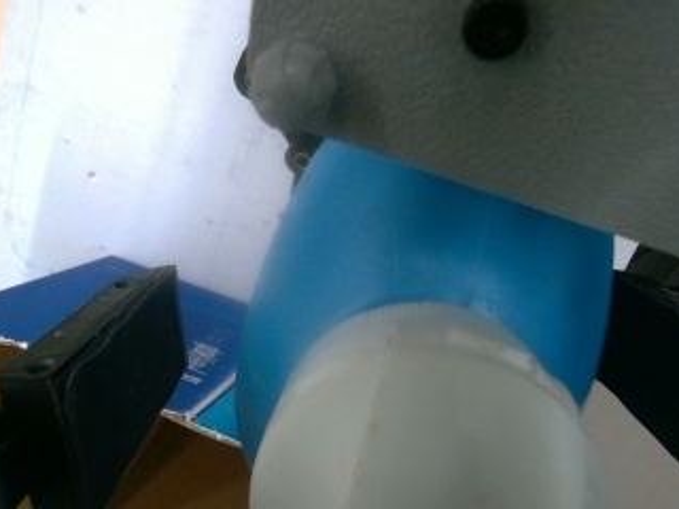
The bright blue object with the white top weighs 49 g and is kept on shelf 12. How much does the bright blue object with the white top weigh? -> 49 g
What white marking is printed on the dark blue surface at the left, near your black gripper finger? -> a barcode-like label
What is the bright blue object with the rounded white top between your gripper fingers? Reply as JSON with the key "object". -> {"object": "bottle"}
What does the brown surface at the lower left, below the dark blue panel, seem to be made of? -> It seems to be made of cardboard.
What's the camera's distance to point [56, 457]? -> 2.5 inches
